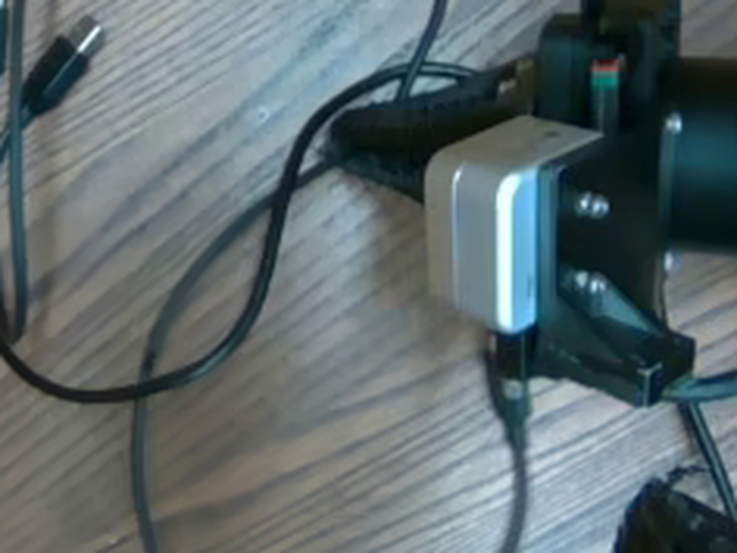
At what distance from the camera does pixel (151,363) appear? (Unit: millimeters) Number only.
368
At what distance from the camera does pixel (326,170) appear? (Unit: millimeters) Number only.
370
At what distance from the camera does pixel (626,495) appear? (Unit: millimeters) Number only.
382
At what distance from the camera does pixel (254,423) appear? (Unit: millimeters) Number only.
371
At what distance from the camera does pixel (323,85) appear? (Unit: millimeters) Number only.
369
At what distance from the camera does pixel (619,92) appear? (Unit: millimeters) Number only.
279
